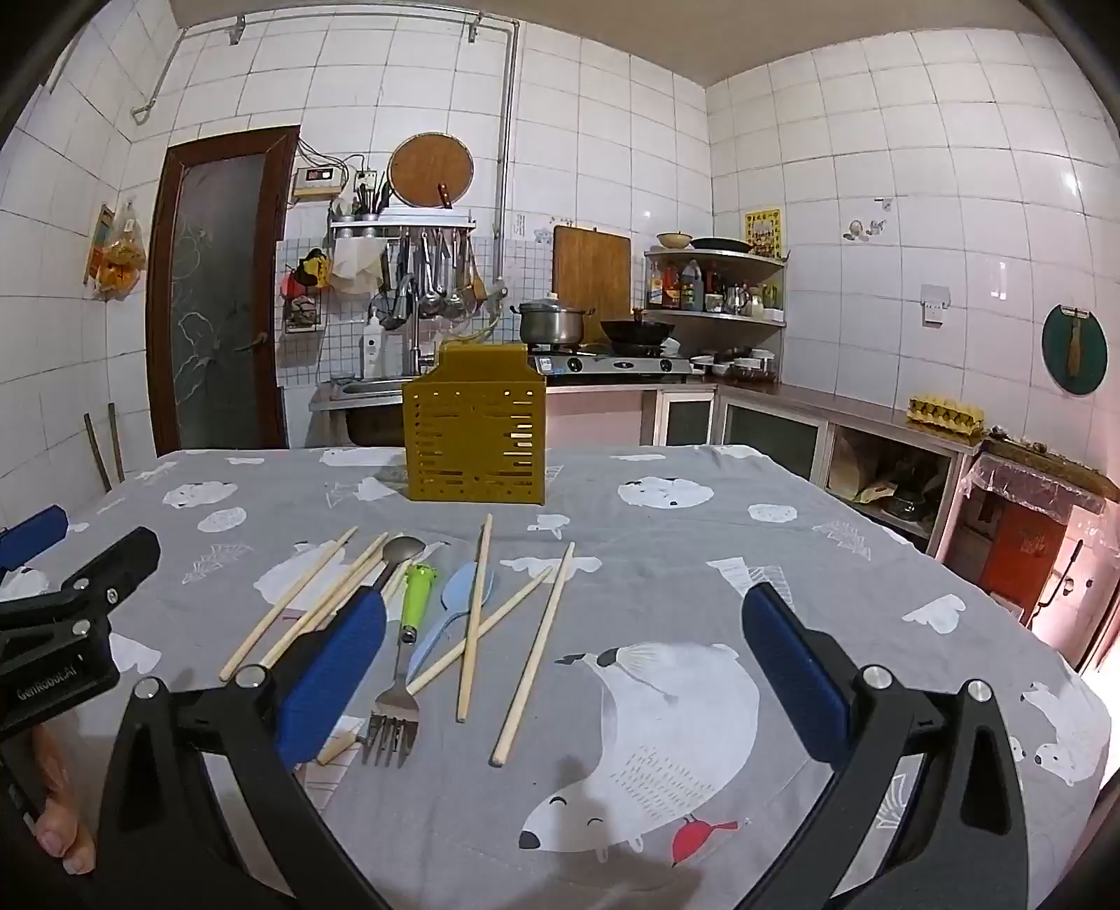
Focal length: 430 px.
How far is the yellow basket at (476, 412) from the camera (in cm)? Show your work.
Actual size ≈ 14.8 cm
Edges: (404, 423), (544, 423)
Apparent size = 544 − 404 = 140 px
Depth = focal length × actual size / apparent size = 430 × 14.8 / 140 = 45.5 cm
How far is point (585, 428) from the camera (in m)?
1.54
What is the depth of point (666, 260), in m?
2.04
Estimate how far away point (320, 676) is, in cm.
6.7
